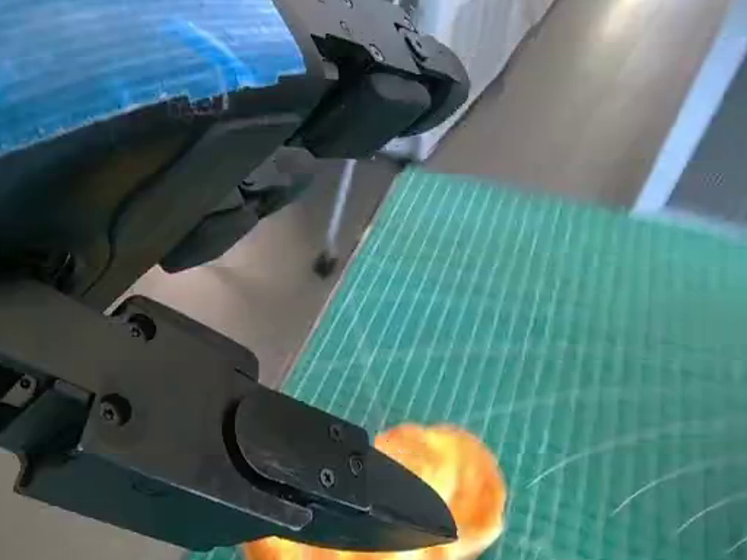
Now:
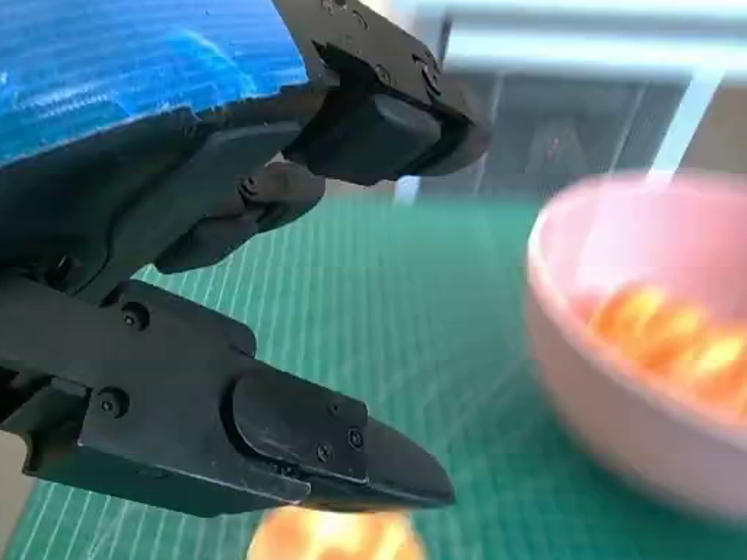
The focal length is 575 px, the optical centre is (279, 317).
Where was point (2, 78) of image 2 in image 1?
moved
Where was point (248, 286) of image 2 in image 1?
[490, 305]
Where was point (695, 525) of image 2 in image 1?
out of view
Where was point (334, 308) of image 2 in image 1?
[592, 361]
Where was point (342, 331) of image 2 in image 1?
[597, 396]
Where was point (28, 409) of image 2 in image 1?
on the gripper
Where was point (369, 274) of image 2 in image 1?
[647, 324]
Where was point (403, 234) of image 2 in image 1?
[705, 275]
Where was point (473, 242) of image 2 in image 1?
out of view
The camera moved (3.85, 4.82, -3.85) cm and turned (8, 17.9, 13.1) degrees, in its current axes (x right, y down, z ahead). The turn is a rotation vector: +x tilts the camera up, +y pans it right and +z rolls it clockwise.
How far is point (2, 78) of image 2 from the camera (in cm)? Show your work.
In image 1: it moved, so can't triangulate
Depth ≈ 5.4 cm
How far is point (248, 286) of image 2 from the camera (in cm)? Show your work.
In image 1: (490, 305)
Lens distortion: small
Without the rotation = (490, 305) rotated by (-8, -17.9, -13.1) degrees = (304, 359)
Shift in y = 359 - 286 = 73 px
Pixels from centre = 359 - 317 = 42 px
Depth = (focal length * move down - pixels from centre * move ahead) / shift = (575 * 4.82 - 42 * (-3.85)) / 73 = (2771.5 - (-161.7)) / 73 = 2933.2 / 73 = 40.2 cm
